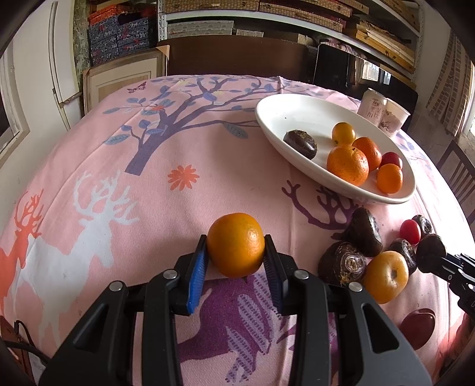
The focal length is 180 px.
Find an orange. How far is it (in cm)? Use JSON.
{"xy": [235, 244], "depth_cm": 9.7}
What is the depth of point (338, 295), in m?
0.067
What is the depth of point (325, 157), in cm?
20.8
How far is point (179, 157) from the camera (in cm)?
19.5
